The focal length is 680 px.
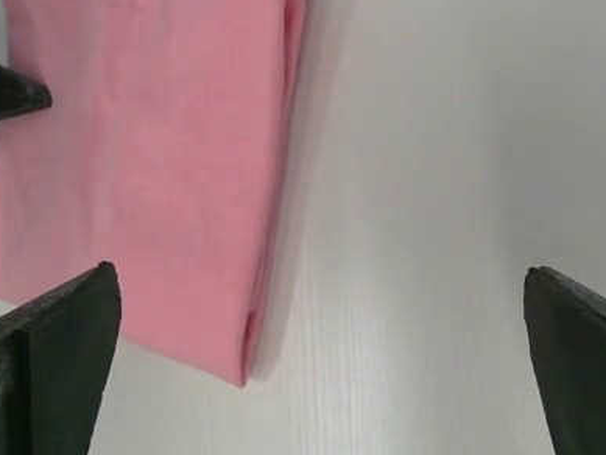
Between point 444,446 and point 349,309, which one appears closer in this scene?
point 444,446

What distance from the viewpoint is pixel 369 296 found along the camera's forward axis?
314 mm

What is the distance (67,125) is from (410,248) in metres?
0.240

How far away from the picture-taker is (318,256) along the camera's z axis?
330 mm

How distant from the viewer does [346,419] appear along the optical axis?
31.9 centimetres

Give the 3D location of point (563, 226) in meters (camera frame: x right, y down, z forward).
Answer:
(0.105, 0.000, 0.266)

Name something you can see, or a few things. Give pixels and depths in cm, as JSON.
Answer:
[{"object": "pink shirt", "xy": [161, 136], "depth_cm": 37.1}]

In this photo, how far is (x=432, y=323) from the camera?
0.296 meters

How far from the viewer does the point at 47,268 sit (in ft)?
1.432

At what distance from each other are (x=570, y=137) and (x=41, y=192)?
333 millimetres

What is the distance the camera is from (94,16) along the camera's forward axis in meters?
0.404

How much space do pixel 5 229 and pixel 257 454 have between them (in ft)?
0.794

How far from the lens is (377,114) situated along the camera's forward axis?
314mm

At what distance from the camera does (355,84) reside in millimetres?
321

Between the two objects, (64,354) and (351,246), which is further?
(351,246)

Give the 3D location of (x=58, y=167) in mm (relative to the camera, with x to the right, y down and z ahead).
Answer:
(-155, -39, 435)

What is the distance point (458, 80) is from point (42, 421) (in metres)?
0.232

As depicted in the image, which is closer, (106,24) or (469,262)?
(469,262)
